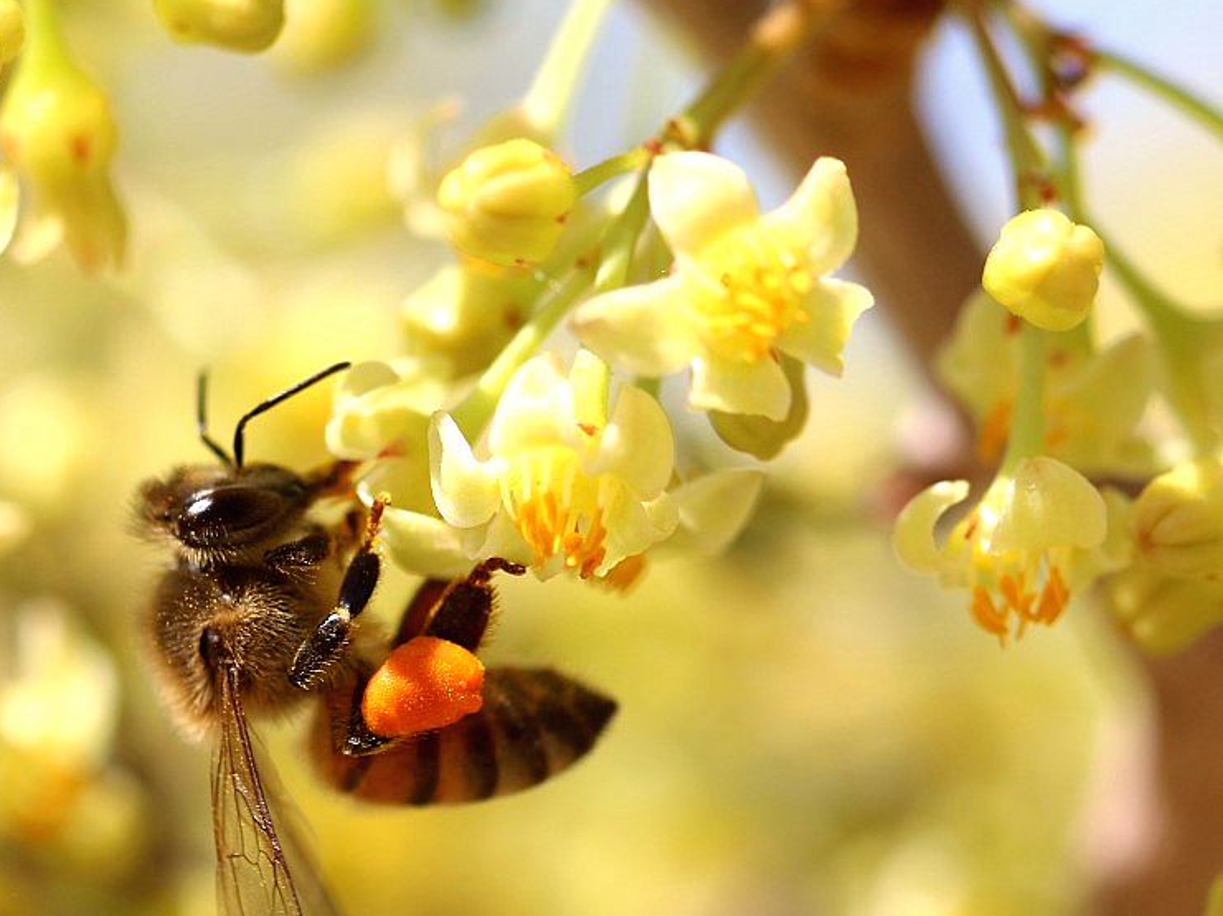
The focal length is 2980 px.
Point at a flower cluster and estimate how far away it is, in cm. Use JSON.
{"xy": [596, 400], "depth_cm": 6.9}
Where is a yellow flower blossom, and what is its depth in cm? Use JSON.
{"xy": [735, 284], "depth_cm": 6.8}
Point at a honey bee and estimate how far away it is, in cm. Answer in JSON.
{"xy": [322, 651], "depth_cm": 8.2}
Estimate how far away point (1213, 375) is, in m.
0.074
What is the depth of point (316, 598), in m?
0.084
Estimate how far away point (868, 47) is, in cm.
8.0
